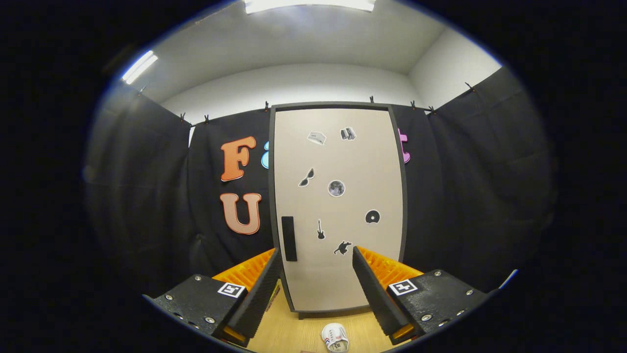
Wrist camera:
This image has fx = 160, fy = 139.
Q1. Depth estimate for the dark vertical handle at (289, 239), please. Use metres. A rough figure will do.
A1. 0.39

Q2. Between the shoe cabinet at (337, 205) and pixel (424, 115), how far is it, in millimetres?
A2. 1229

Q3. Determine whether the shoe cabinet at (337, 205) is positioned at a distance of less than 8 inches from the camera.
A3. No

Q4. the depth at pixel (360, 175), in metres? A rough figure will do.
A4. 0.41

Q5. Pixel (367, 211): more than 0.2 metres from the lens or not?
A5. Yes

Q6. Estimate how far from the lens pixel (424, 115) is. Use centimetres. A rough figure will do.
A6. 99

